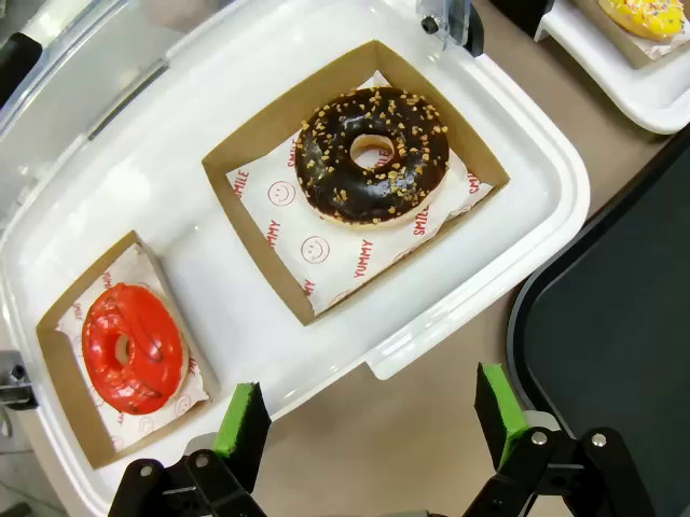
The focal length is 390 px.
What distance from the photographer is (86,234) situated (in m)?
0.29

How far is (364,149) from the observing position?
0.23 meters

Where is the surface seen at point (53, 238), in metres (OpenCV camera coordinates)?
(-0.278, -0.025, 0.300)

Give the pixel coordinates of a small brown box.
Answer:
(59, 389)

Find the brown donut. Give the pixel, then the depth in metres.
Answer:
(374, 158), 0.228 metres

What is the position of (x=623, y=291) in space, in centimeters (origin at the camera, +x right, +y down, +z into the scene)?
(18.3, 1.8, 21.1)

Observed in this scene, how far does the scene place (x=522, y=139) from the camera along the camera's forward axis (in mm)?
219

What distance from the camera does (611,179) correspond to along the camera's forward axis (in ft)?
0.73

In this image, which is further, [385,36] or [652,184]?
[385,36]

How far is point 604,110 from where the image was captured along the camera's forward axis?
0.23 metres

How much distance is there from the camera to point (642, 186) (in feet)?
0.69

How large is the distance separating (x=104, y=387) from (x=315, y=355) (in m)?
0.15

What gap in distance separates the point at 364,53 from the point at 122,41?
7.35 inches

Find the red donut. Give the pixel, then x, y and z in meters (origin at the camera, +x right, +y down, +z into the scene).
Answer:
[133,347], at (-0.135, 0.053, 0.220)

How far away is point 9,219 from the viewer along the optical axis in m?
0.28

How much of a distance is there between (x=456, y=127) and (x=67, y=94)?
0.960ft

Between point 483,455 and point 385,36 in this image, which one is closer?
point 483,455

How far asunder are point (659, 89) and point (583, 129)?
0.09 m

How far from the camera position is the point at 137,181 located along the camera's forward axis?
0.29 meters
